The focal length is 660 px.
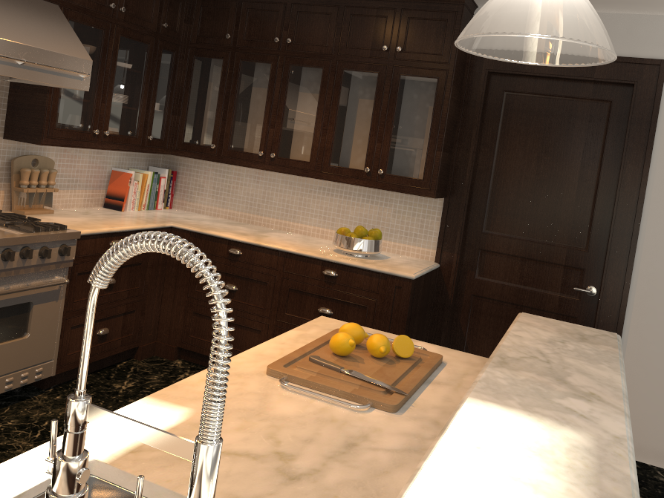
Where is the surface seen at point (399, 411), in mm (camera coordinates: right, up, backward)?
(175, -416, -1752)

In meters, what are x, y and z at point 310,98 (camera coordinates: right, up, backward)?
(-0.14, 1.00, -4.27)

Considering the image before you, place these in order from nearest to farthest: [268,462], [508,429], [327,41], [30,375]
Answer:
[508,429]
[268,462]
[30,375]
[327,41]

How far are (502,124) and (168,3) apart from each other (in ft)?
7.87

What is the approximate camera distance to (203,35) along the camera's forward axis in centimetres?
454

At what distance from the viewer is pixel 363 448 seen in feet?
4.95

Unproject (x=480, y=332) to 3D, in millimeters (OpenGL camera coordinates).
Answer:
(972, -541, -4388)

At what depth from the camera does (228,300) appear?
700 mm

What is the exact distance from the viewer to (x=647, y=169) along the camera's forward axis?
3.81 m

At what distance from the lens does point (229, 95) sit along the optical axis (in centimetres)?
450

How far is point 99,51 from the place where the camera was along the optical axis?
387cm

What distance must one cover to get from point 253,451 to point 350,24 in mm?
3297

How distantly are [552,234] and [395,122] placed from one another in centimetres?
121

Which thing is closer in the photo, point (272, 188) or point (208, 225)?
point (208, 225)

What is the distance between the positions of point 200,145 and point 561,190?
2463 millimetres

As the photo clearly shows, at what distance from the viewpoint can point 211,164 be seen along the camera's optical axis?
495 centimetres

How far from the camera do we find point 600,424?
1.34 m

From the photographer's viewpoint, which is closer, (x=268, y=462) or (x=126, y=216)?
(x=268, y=462)

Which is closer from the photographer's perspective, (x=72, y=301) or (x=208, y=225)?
(x=72, y=301)

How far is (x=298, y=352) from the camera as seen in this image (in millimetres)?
2025

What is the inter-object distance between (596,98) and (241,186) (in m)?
2.51

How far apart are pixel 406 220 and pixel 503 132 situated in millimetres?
849

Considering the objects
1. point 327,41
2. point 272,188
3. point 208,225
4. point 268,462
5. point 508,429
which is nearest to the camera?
point 508,429
